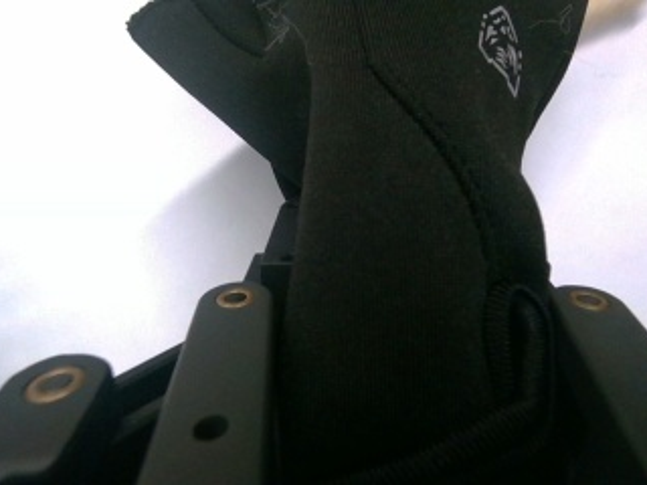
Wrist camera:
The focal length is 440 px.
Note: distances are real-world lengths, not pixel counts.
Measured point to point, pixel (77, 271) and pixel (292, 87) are 10.7 cm apart.
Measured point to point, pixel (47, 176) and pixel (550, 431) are 18.3 cm apart.
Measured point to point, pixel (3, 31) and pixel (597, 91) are 25.0 cm apart.
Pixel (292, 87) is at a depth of 10.5 cm.
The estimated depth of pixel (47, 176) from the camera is 17.2 cm.
